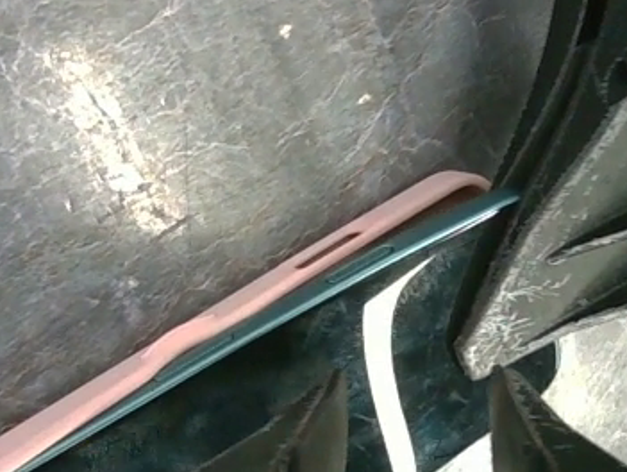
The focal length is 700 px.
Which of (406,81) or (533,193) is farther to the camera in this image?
(406,81)

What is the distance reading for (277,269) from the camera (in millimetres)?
170

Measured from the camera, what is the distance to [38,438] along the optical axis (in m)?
0.142

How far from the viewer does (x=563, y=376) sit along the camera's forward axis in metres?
0.247

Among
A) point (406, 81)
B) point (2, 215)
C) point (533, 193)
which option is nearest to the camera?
point (2, 215)

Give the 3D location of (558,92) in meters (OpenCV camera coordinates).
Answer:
(0.058, -0.034, 0.162)

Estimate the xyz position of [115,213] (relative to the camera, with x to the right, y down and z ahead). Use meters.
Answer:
(-0.039, -0.004, 0.149)

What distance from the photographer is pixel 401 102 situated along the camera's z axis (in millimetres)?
183

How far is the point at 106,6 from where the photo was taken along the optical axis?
142 mm

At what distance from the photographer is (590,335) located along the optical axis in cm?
25.1

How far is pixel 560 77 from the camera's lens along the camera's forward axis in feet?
0.530

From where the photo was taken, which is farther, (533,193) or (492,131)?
(492,131)

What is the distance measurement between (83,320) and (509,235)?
0.317 ft

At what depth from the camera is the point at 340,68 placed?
0.171 m

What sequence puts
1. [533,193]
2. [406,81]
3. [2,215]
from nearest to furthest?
[2,215] < [533,193] < [406,81]

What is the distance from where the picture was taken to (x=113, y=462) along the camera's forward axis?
0.144 metres

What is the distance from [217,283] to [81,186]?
3.6cm

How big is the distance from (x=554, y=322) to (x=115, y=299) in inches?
4.19

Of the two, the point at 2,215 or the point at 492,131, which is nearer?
the point at 2,215

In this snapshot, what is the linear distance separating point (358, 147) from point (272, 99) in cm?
2.6

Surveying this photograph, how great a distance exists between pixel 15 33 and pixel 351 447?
0.387ft

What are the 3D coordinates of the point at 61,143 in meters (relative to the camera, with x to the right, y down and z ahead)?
(-0.046, -0.017, 0.142)

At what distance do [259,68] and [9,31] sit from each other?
1.91 inches
